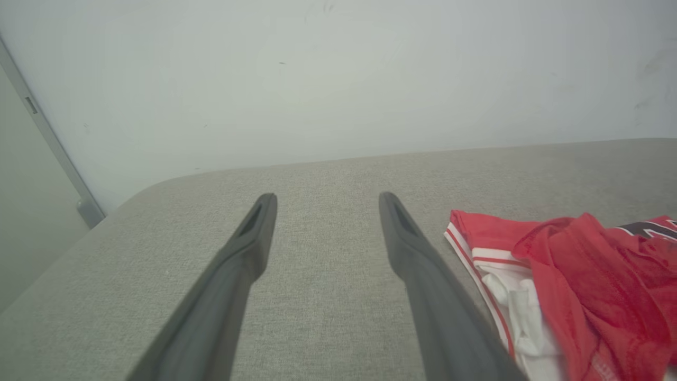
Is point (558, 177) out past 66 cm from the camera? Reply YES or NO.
NO

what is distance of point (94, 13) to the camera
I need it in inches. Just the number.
20

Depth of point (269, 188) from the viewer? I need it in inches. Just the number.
16

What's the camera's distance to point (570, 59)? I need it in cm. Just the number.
54

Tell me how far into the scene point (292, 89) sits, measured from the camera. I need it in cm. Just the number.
58

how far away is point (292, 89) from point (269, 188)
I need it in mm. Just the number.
284

